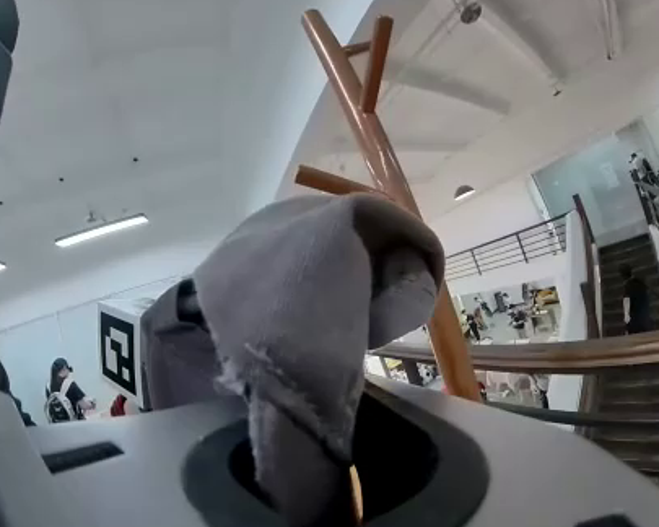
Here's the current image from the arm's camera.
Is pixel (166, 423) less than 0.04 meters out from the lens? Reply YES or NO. NO.
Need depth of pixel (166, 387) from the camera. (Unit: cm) Around 11.6 centimeters.
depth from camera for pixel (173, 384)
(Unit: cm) Around 11.6 centimeters.
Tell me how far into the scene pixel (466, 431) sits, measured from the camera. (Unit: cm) Around 6.0 centimeters.
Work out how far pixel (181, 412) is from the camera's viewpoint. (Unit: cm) Around 6.9 centimeters.
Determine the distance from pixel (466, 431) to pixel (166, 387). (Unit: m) Around 0.144 meters.
